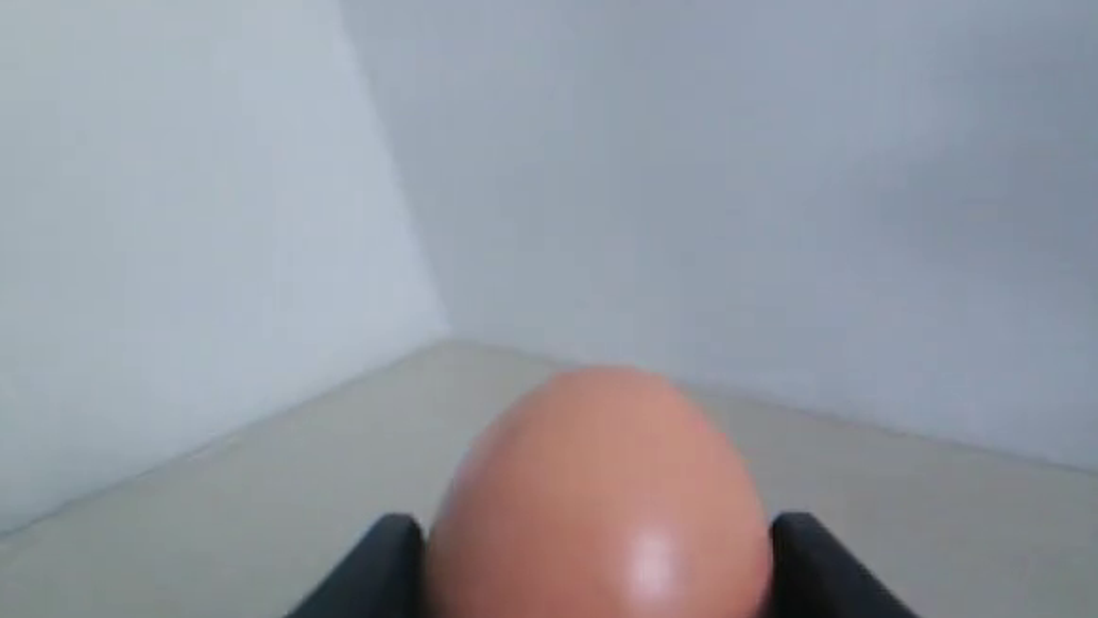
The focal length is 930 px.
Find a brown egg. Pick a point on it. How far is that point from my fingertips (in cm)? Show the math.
Where the fingertips would meet: at (597, 579), depth ≈ 12.0 cm
Brown egg: at (598, 560), depth ≈ 9.6 cm
Ahead = object depth - fingertip depth = 9.6 - 12.0 = -2.4 cm
Right of the fingertips ≈ 0.0 cm
Down from the fingertips ≈ -0.8 cm
Total distance = sqrt(ahead^2 + right^2 + down^2) = sqrt((-2.4)^2 + 0.0^2 + (-0.8)^2) = 2.5 cm
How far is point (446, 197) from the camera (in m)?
0.868
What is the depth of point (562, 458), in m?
0.102
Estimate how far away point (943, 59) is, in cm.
46.9
